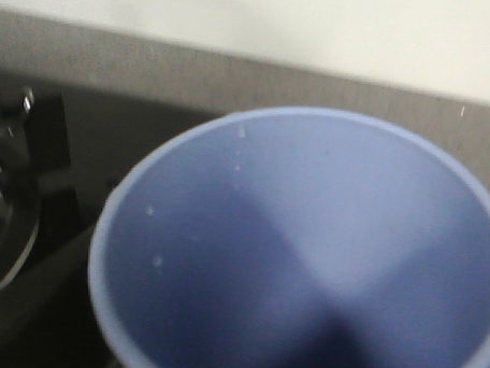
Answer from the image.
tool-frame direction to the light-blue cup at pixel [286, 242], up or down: down
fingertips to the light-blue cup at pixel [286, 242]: 0.055 meters
